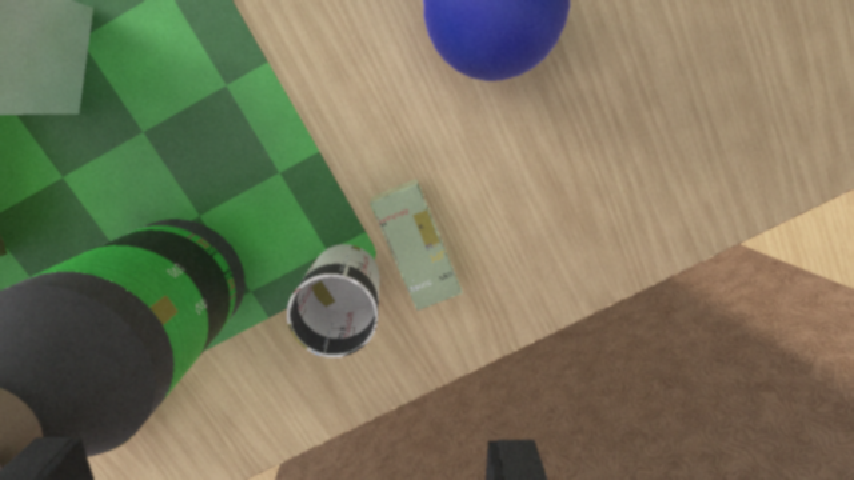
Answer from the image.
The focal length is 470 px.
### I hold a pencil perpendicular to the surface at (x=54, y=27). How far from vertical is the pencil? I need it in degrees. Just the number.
90

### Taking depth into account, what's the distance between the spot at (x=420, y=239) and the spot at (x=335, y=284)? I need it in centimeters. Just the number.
4.9

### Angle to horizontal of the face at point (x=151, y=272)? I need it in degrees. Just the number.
90

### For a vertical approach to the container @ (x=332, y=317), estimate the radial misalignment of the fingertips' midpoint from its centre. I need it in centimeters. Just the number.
0.7

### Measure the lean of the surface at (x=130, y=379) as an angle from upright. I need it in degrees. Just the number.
34

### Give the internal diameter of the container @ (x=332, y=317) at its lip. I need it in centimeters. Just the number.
3.5

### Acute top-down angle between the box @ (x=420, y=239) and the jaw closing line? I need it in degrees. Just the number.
68

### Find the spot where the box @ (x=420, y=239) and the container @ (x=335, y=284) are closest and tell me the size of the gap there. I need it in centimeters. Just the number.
1.1

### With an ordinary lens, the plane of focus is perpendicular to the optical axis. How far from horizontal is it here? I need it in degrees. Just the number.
15

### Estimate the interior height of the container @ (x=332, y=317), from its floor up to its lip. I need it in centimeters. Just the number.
4.1

